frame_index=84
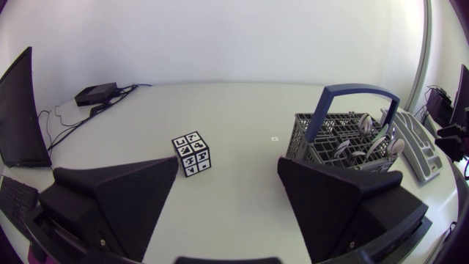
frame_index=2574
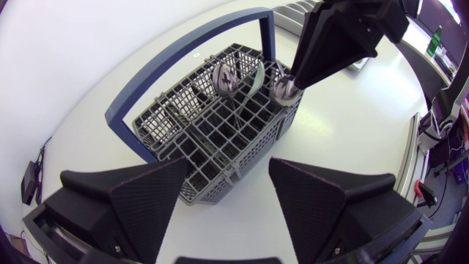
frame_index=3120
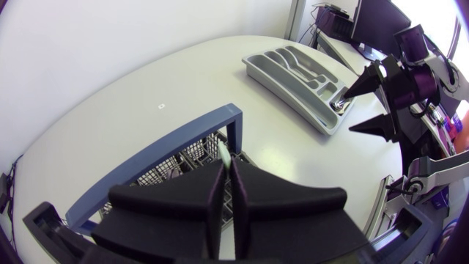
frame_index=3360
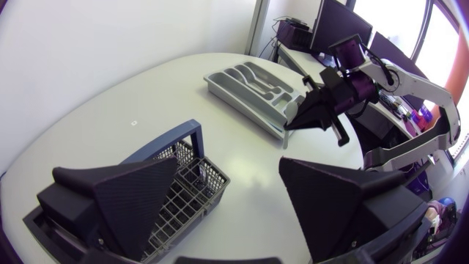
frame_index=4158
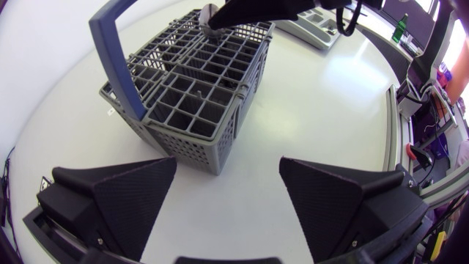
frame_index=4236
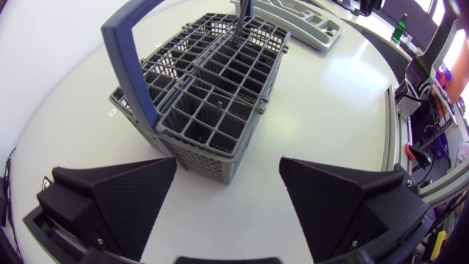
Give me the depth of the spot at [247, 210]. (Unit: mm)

196

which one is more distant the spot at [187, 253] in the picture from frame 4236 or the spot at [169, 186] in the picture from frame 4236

spot at [187, 253] in the picture from frame 4236

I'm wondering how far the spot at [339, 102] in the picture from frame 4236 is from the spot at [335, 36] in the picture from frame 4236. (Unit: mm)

294

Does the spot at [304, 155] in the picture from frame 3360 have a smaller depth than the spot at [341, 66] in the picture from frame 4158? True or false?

false

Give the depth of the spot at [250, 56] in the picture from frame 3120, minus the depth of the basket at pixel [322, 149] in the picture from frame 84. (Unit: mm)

297

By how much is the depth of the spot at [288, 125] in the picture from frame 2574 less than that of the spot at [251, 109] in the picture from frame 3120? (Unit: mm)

167

